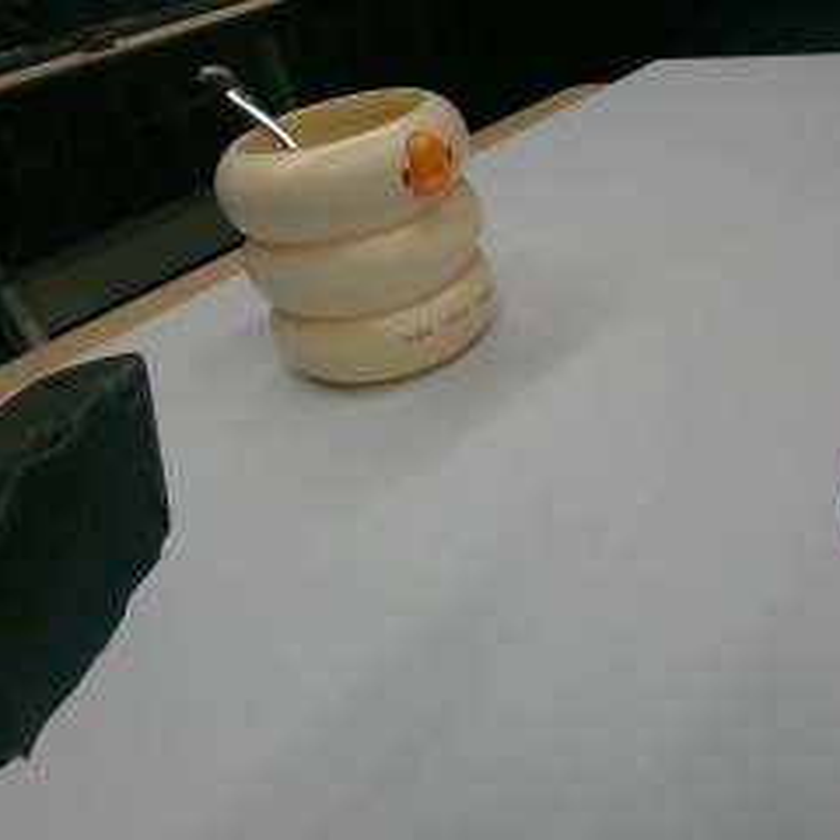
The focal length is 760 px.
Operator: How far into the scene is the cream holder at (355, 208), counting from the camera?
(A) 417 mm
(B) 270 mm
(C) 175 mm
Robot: (B) 270 mm
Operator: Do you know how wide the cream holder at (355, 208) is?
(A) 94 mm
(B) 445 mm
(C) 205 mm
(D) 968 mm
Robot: (A) 94 mm
